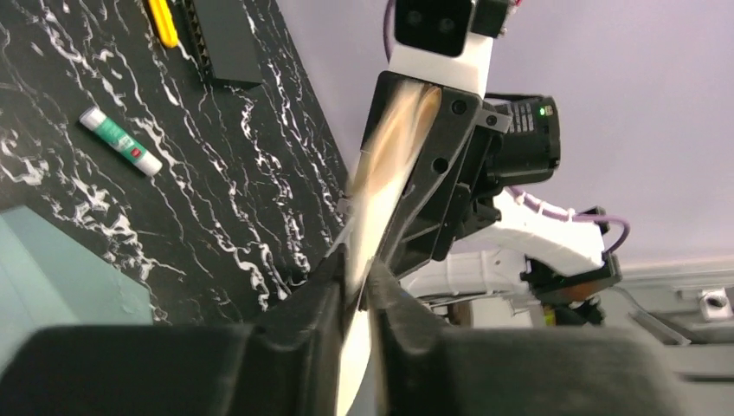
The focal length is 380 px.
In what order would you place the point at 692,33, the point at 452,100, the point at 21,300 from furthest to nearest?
the point at 692,33
the point at 21,300
the point at 452,100

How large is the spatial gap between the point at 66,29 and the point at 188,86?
0.137 metres

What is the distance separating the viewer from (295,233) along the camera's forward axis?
0.629 metres

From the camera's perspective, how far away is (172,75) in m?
0.459

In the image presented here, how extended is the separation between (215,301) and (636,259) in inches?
31.52

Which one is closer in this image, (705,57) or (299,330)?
(299,330)

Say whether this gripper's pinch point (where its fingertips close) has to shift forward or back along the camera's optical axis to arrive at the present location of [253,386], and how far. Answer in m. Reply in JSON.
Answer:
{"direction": "back", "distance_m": 0.109}

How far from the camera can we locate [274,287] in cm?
56.0

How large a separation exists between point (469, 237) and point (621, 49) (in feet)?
1.529

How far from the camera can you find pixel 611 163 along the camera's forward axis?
2.249 ft

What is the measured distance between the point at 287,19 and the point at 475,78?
64.9 centimetres

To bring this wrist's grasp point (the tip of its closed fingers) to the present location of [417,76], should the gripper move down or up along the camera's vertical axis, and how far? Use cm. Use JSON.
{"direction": "up", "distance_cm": 9.3}

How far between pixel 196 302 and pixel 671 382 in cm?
46.9

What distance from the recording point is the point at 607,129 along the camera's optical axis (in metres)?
0.660

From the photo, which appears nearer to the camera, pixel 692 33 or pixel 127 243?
pixel 127 243

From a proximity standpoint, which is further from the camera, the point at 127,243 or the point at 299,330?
the point at 127,243

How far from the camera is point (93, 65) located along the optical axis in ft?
1.229

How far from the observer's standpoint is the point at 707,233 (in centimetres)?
69.6

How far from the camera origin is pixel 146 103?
1.383ft

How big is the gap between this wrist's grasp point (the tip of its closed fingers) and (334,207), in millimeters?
611

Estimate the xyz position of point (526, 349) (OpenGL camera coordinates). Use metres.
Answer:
(0.014, -0.012, -0.032)

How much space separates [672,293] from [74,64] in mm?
1040

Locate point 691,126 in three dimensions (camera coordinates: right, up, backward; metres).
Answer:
(0.552, 0.142, -0.616)

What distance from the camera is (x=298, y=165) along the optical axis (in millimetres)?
671

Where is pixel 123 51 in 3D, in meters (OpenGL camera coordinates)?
(-0.261, 0.176, -0.407)

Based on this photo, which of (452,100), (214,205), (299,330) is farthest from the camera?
(214,205)

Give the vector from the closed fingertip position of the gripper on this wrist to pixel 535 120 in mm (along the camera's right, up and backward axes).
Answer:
(128, 83, -117)
